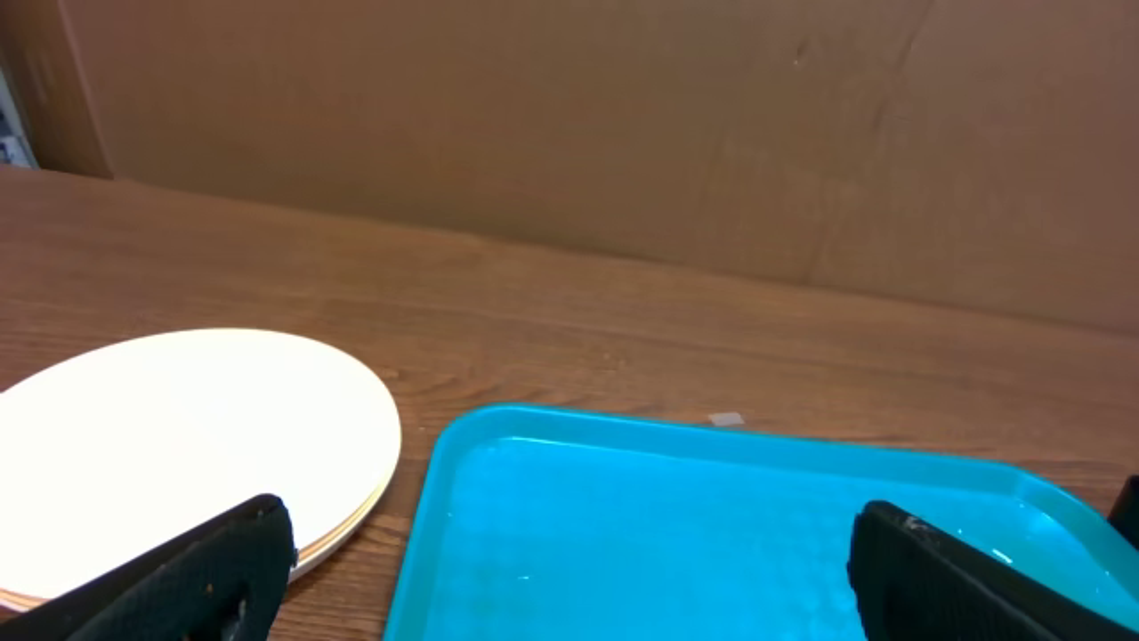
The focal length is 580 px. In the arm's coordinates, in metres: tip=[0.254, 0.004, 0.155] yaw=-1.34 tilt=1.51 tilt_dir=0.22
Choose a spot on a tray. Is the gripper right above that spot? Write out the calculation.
Tray: pixel (614, 526)
Spot straight below the gripper: below the picture
Offset right in the picture ≈ 0.054 m
Offset up in the picture ≈ 0.146 m
Picture right, in the arm's axes = (cos(yaw), sin(yaw)) = (cos(-1.34), sin(-1.34)) = (0.229, -0.973)
Picture up, in the arm's axes = (-sin(yaw), cos(yaw)) = (0.973, 0.229)
Move = offset right × picture right + offset up × picture up = 0.054 × (0.229, -0.973) + 0.146 × (0.973, 0.229) = (0.154, -0.019) m
Target = tip + move = (0.254, 0.004) + (0.154, -0.019) = (0.408, -0.015) m
Length of the move = √(0.154² + (-0.019)²) = 0.155 m
Lined up (within 0.02 m)? 0.155 ≥ 0.02, so no
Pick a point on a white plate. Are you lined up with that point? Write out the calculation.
White plate: pixel (184, 421)
Spot straight below the gripper: below the picture
Offset right in the picture ≈ -0.178 m
Offset up in the picture ≈ 0.168 m
Picture right, in the arm's axes = (cos(yaw), sin(yaw)) = (cos(-1.34), sin(-1.34)) = (0.229, -0.973)
Picture up, in the arm's axes = (-sin(yaw), cos(yaw)) = (0.973, 0.229)
Move = offset right × picture right + offset up × picture up = -0.178 × (0.229, -0.973) + 0.168 × (0.973, 0.229) = (0.123, 0.212) m
Target = tip + move = (0.254, 0.004) + (0.123, 0.212) = (0.377, 0.216) m
Length of the move = √(0.123² + 0.212²) = 0.245 m
Lined up (within 0.02 m)? 0.245 ≥ 0.02, so no
